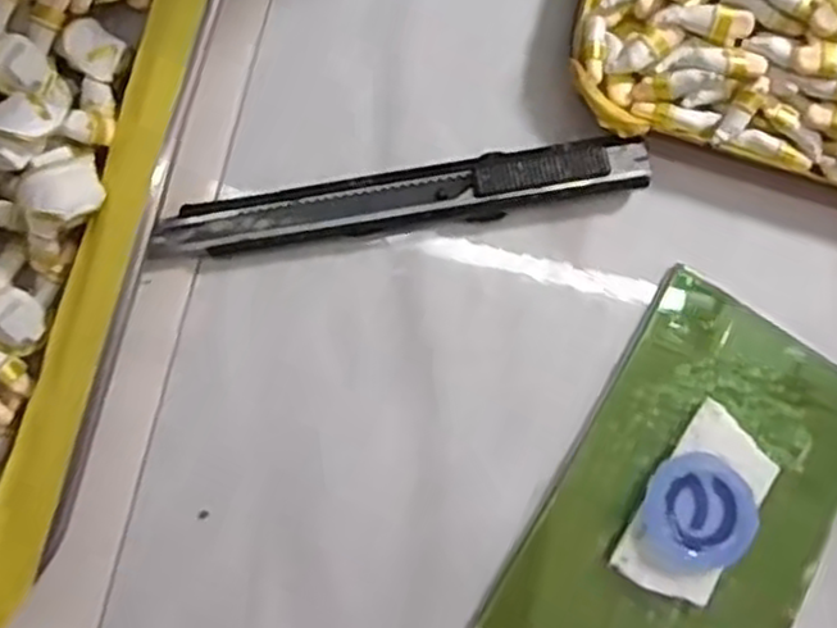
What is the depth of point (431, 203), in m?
0.232
